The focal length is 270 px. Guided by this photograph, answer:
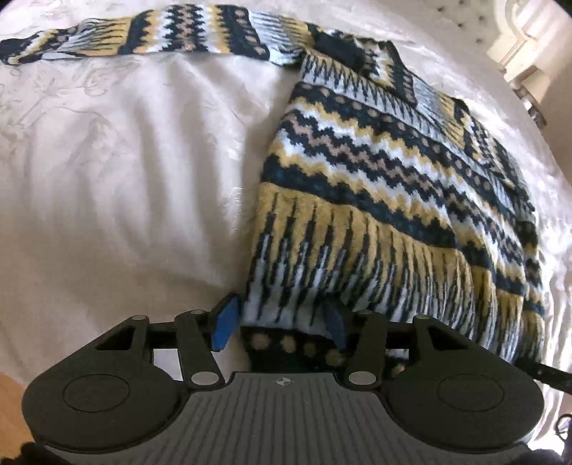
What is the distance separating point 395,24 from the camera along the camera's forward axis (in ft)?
1.74

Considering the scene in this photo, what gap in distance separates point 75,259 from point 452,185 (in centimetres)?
30.3

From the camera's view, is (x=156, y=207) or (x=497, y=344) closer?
(x=156, y=207)

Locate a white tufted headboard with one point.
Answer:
[464, 21]

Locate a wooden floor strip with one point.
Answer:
(11, 400)

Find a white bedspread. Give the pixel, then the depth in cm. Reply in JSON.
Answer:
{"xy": [125, 178], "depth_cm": 12.7}

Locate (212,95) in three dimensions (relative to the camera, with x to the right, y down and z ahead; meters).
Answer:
(-0.053, -0.107, 0.174)

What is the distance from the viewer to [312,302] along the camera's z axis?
0.14 metres

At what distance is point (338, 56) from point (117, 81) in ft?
0.80

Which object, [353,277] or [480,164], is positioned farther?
[480,164]

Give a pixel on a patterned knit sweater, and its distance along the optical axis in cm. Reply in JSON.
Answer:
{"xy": [375, 171], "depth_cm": 19.3}

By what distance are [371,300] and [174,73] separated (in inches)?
8.67

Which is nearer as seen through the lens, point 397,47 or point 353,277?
point 353,277

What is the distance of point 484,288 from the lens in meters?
0.17

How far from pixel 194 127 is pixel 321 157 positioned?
0.290ft

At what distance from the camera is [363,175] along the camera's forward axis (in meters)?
0.18

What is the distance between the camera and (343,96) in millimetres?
223

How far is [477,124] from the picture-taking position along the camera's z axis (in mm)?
333

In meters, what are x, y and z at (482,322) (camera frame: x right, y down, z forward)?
(0.156, 0.066, 0.159)

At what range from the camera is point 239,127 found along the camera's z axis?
167 mm

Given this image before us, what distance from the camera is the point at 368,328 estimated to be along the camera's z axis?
0.281 ft
